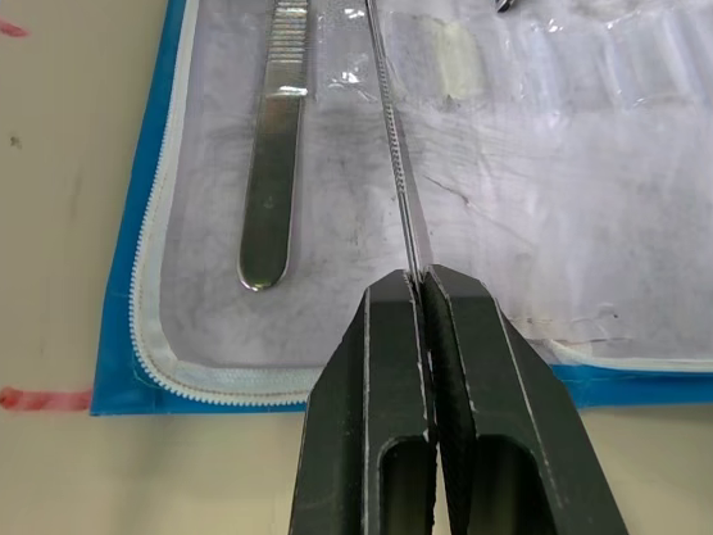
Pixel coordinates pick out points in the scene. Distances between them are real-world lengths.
From point [649, 452], how far is point [316, 207]? A rough figure will do.
Answer:
3 inches
What depth does the camera see point [649, 452] at?
(a) 4 inches (b) 1 inch (c) 8 inches (d) 2 inches
Answer:
a
If I'm looking through this camera, how far away is point [353, 295]?
(a) 14 inches (b) 8 inches (c) 4 inches
Answer:
c
Point [545, 72] is it farther from camera than point [228, 454]?
(a) Yes (b) No
Answer:
a
What's the depth of point [73, 367] in this frame?
(a) 4 inches (b) 8 inches
Answer:
a
